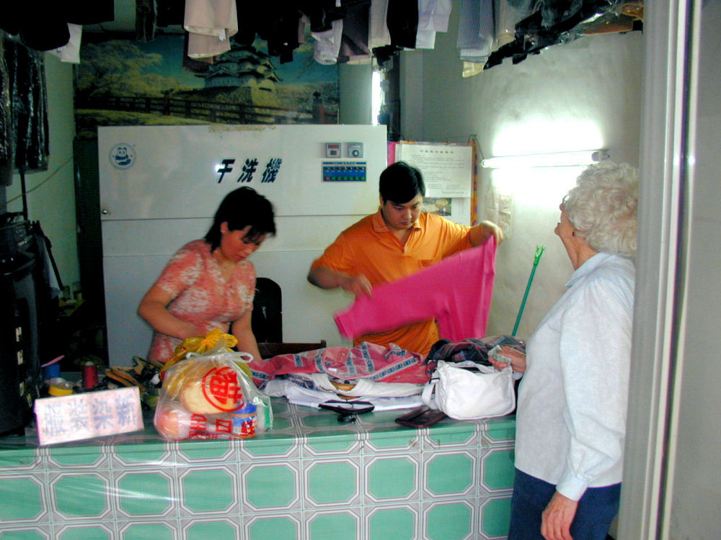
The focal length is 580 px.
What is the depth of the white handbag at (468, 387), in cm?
183.9
